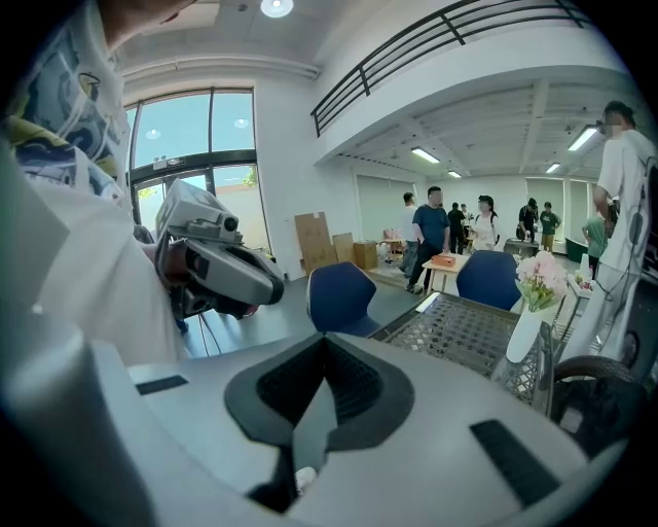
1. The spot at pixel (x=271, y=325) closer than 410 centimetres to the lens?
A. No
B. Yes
B. Yes
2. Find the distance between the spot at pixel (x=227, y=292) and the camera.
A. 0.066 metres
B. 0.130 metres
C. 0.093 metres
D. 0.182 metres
B. 0.130 metres
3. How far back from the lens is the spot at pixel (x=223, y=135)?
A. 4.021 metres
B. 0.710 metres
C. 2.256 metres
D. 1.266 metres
C. 2.256 metres
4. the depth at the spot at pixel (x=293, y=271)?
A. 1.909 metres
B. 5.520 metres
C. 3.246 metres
C. 3.246 metres
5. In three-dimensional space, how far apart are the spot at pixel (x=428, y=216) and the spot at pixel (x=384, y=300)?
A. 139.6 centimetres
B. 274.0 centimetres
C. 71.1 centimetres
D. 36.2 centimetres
A. 139.6 centimetres
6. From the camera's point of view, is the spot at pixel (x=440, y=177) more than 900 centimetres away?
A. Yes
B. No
B. No
